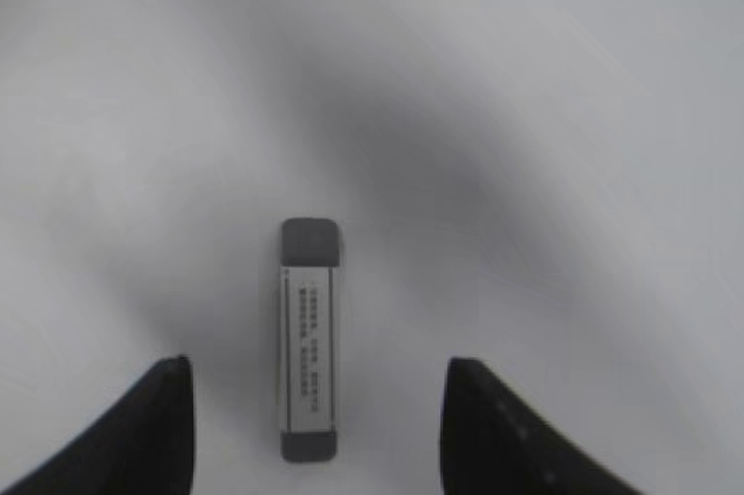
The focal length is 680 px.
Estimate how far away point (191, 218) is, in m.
0.196
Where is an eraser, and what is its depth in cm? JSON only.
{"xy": [309, 240], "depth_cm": 19.5}
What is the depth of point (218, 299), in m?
0.199
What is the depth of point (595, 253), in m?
0.209
